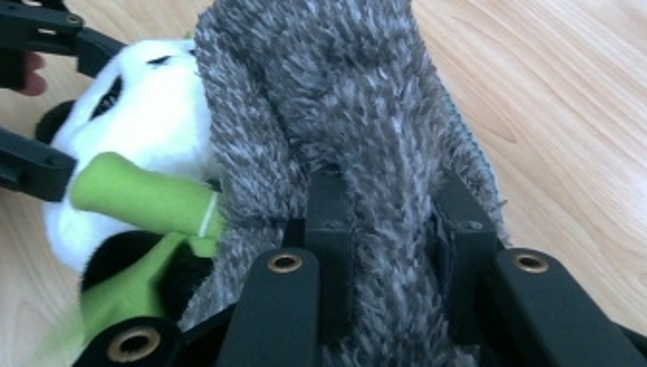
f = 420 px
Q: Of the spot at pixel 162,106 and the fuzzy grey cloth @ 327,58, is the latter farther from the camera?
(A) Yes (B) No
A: (B)
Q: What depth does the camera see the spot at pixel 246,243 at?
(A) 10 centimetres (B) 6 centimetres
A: (A)
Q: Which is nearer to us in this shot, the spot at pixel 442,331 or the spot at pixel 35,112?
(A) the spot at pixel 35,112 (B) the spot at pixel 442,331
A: (B)
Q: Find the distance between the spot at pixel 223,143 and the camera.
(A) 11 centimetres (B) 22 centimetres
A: (A)
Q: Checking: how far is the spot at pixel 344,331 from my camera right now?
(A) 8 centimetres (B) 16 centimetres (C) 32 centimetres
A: (A)
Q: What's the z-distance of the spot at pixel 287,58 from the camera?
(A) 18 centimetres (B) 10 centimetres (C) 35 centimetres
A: (B)
